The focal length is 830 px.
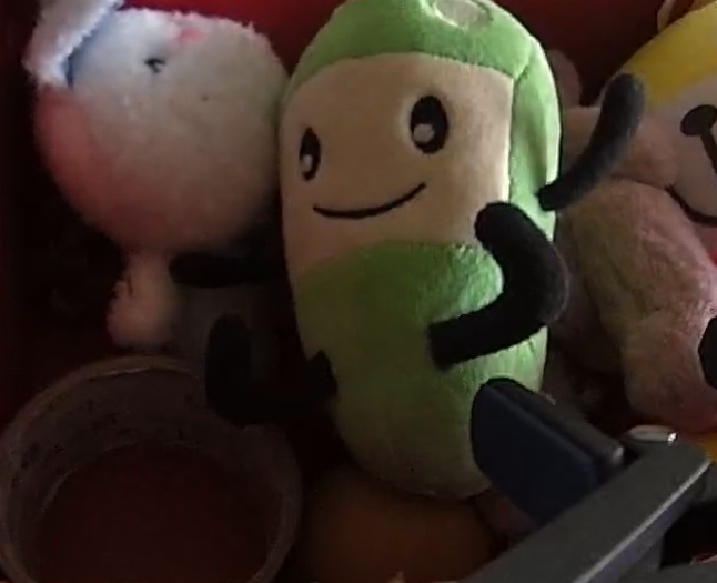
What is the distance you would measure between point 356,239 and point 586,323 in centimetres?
7.8

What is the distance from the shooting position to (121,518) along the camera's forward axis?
0.854 feet

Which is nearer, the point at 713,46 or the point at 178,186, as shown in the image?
the point at 178,186

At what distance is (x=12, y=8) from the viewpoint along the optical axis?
0.223 metres

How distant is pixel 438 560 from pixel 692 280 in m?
0.100

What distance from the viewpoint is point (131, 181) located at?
215 mm

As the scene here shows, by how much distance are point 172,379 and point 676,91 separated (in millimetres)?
181

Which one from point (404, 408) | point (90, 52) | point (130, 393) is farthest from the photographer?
point (130, 393)

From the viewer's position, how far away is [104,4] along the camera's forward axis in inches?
7.45

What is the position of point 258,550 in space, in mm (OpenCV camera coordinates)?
(-31, 85, 262)

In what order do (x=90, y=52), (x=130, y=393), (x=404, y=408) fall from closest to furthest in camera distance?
(x=404, y=408) < (x=90, y=52) < (x=130, y=393)

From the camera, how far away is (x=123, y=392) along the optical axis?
0.237 meters

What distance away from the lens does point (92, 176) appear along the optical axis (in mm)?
216

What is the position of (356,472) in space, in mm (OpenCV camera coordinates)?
(0, 49, 222)

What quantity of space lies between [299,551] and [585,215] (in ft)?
0.404

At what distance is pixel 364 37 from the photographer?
20.5 centimetres

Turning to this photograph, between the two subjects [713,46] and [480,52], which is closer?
[480,52]

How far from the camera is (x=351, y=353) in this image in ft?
0.654

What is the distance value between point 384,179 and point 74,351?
133mm

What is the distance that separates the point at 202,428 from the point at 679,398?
14.5 centimetres

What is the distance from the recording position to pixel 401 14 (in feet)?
0.674

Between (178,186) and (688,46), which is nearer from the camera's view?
(178,186)

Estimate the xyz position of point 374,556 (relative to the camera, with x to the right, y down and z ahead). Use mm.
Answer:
(6, 71, 214)
